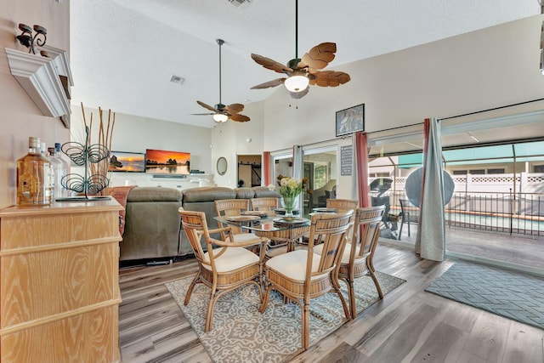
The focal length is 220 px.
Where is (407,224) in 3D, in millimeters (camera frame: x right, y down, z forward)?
(2634, 826, 4215)

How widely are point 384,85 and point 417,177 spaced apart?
5.86 feet

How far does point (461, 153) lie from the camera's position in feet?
12.5

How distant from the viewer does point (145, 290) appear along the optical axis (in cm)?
231

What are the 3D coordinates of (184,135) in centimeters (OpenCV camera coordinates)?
(-322, -170, 802)

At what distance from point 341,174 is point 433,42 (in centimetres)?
267

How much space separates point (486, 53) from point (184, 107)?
706cm

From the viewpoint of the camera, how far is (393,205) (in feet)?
14.4

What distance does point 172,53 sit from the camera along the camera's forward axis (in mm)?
4816

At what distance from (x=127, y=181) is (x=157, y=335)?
6218mm

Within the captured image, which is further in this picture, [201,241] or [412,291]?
[201,241]

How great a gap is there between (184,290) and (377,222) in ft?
6.76

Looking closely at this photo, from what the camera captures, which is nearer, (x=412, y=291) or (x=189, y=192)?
(x=412, y=291)

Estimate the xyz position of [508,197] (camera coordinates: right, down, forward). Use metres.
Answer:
(4.33, 0.30, 3.97)

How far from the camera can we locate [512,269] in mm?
2861

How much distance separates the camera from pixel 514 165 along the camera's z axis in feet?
12.2

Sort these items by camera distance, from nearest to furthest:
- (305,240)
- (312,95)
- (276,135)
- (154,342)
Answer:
(154,342) < (305,240) < (312,95) < (276,135)

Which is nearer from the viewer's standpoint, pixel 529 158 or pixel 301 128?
pixel 529 158

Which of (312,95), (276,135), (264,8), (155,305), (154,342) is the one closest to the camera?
(154,342)

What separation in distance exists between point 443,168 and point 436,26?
211 centimetres

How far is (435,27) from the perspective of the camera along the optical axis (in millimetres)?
3104

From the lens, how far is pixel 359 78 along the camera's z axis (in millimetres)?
4391

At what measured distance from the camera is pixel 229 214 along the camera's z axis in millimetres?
2773
